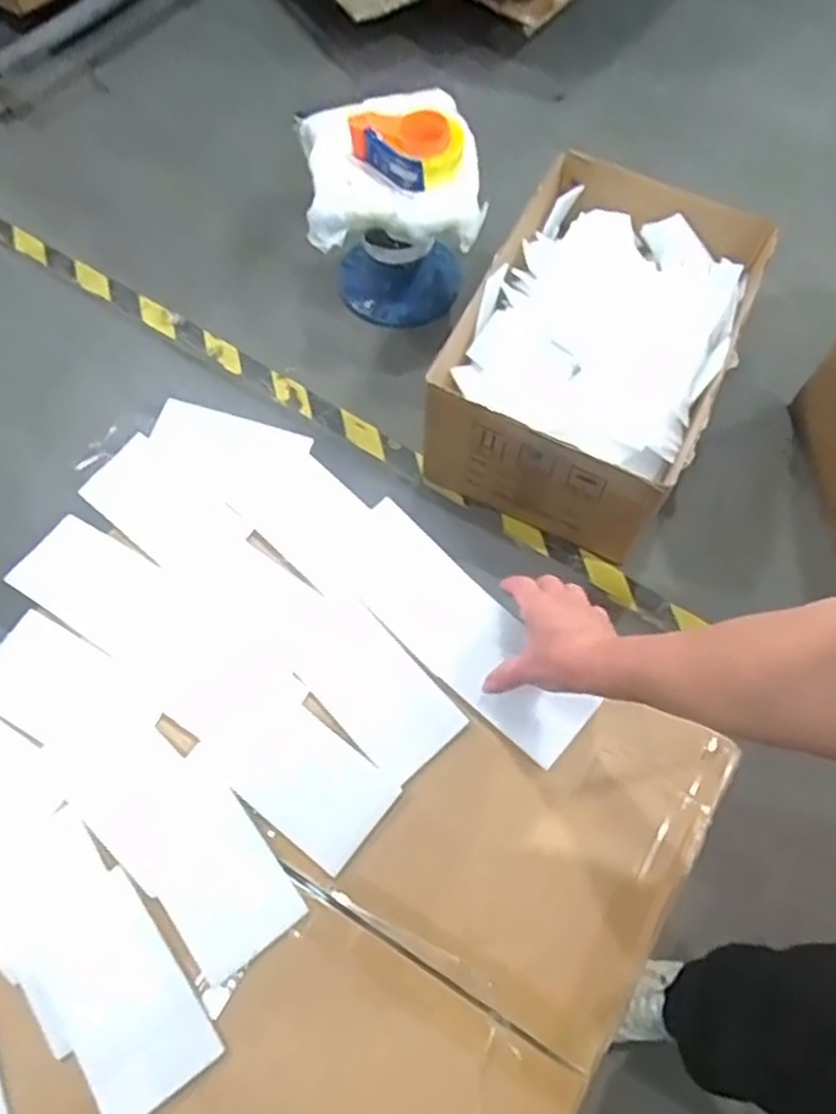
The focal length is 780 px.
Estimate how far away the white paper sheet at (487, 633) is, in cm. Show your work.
Opposite edges: (355, 533), (572, 741)
Real size ≈ 24.7 cm
Size in the image = sqrt((572 - 355)^2 + (741 - 533)^2) = 301 px
Depth = focal length * real size / size in the image = 780 * 24.7 / 301 = 64.0 cm
